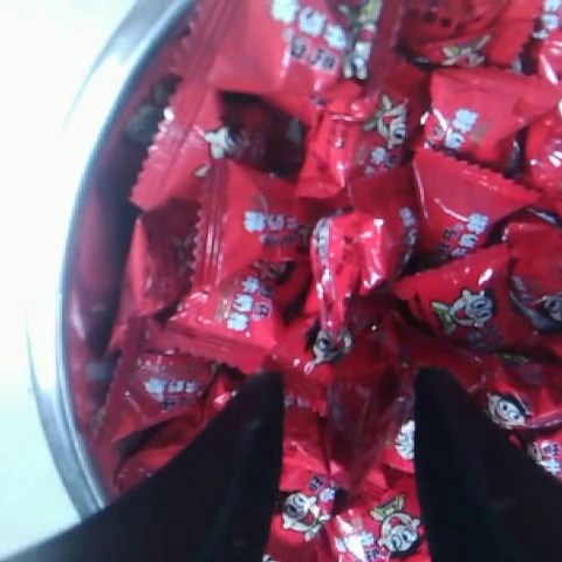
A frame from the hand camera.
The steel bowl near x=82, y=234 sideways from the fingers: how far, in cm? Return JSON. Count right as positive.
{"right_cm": -5.8}
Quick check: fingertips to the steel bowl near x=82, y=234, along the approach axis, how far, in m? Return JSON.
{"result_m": 0.019}
